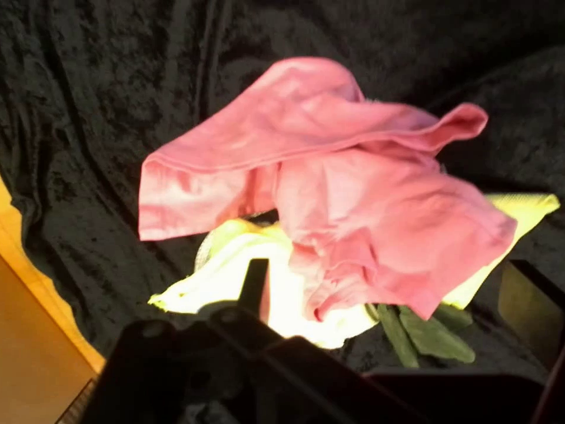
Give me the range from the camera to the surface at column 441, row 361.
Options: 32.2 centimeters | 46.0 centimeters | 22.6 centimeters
46.0 centimeters

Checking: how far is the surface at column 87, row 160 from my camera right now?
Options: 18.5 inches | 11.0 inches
18.5 inches

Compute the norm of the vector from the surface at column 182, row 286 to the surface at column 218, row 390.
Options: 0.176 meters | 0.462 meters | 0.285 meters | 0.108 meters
0.285 meters

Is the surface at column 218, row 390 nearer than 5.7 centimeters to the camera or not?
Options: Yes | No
No

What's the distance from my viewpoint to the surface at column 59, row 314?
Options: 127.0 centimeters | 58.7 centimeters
58.7 centimeters

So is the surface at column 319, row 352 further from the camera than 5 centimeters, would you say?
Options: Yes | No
Yes

